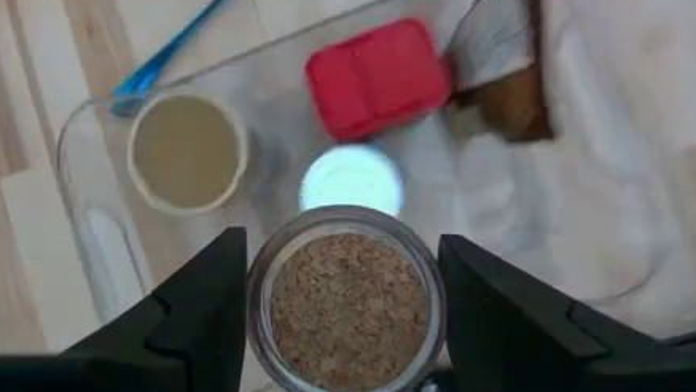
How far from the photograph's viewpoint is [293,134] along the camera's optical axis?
0.344 m

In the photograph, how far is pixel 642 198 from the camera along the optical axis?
0.340 meters

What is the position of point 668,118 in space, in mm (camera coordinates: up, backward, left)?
(48, -336, -197)

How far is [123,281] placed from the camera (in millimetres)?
356

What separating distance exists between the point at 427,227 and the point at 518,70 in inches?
5.30

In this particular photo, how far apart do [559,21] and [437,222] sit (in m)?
0.149

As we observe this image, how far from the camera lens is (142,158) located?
9.24 inches

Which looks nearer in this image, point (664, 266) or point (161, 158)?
point (161, 158)

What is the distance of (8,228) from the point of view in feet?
1.171

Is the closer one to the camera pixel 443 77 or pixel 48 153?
pixel 443 77

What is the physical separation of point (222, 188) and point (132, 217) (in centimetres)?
15.5

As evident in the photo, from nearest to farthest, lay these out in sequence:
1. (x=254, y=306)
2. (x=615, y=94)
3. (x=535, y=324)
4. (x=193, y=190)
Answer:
1. (x=535, y=324)
2. (x=254, y=306)
3. (x=193, y=190)
4. (x=615, y=94)

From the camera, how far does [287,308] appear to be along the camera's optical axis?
0.095 metres

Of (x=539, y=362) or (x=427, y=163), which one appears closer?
(x=539, y=362)

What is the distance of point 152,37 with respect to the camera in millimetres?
345

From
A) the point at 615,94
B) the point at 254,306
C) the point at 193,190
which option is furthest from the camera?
the point at 615,94

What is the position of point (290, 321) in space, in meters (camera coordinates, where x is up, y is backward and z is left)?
(-0.023, -0.095, 0.011)

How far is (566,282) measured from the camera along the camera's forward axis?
345 millimetres

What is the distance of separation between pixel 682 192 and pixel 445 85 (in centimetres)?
18.6

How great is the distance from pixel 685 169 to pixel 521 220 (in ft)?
0.336

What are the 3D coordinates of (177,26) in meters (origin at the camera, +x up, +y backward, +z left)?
(0.118, -0.344, 0.118)

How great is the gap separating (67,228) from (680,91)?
1.363 ft

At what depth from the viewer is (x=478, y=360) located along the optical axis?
88 millimetres
